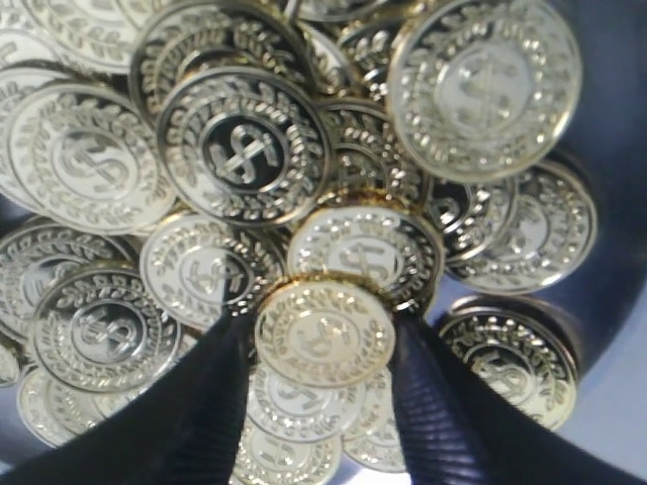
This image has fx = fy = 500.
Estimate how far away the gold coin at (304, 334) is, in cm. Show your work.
Physical span ≈ 3.2 cm
Endpoints: (255, 334), (394, 334)
Span in the image = 394 − 255 = 139 px
Distance = focal length × physical span / span in the image = 500 × 3.2 / 139 = 11.5 cm
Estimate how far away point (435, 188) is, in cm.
10.1
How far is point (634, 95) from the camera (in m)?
0.094
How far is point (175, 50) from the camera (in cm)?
9.0
